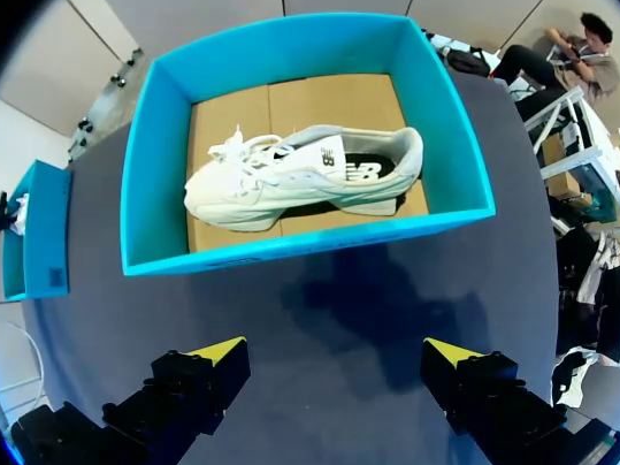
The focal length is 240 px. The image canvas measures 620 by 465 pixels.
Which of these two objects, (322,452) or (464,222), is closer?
(464,222)

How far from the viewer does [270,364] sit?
30.6 cm

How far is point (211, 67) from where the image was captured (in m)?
0.29

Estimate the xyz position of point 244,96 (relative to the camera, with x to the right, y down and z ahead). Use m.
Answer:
(-0.116, -0.233, 0.357)

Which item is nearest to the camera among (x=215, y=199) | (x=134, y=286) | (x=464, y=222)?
(x=464, y=222)

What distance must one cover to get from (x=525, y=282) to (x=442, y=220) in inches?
12.09

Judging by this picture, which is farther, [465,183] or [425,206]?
[425,206]

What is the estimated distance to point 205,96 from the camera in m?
0.35

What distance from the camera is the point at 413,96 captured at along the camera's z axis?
289mm

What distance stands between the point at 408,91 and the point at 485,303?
35.4 cm

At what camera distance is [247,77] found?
33.2cm

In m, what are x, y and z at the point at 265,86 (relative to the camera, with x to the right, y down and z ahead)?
(-0.082, -0.250, 0.358)

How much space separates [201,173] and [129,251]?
5.17 inches

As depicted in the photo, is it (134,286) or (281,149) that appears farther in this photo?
(134,286)

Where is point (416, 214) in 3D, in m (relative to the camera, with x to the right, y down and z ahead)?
(0.149, -0.027, 0.317)

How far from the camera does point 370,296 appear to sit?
0.31 metres

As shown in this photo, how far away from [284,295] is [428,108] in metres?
0.32

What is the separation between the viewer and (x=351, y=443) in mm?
279

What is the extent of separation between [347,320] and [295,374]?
4.41 inches

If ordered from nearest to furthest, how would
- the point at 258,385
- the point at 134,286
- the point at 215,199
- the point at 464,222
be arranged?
the point at 464,222
the point at 215,199
the point at 258,385
the point at 134,286

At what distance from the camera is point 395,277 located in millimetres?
313

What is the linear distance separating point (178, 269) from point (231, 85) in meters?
0.31

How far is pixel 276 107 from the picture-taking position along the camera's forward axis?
0.35m
